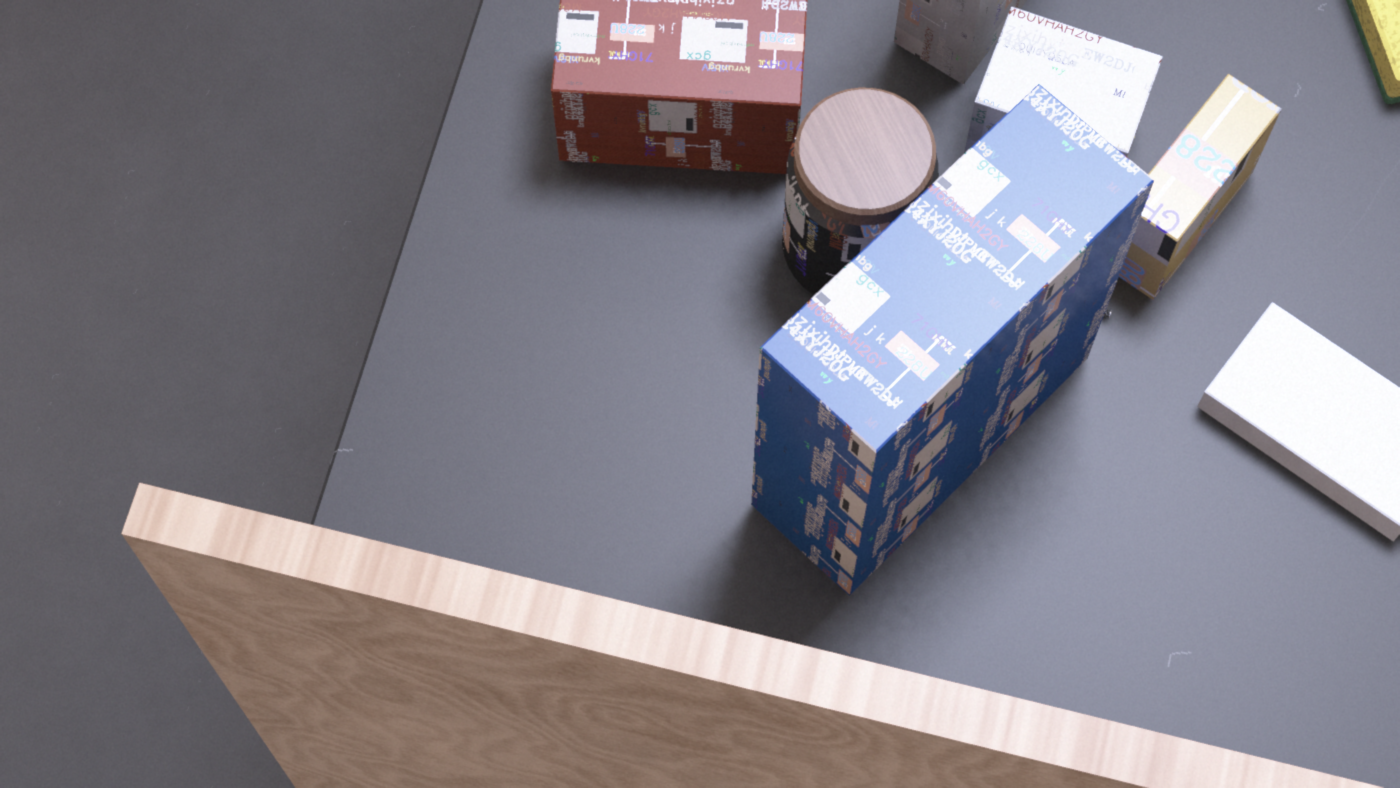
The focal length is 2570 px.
Input: Range to the box seen at 1198,181? Answer in a sentence.
Output: The estimated depth of the box seen at 1198,181 from the camera is 115 cm.
Input: please estimate depth for the jar seen at 851,178
Answer in a sentence.
Output: The depth of the jar seen at 851,178 is 111 cm.
Input: I need the actual distance from the box seen at 1198,181 to the jar seen at 851,178, not the on-screen one. Reply in plain English.
Output: Straight-line distance, the box seen at 1198,181 to the jar seen at 851,178: 16 cm.
Input: Estimate the distance from the camera to the spot at 834,189. Answer in a sentence.
Output: The spot at 834,189 lies at roughly 111 cm from the camera.
Input: Which is at less depth: the spot at 1004,111 or the spot at 269,27? Answer in a sentence.
Output: Of the spot at 1004,111 and the spot at 269,27, the camera is closer to the spot at 1004,111.
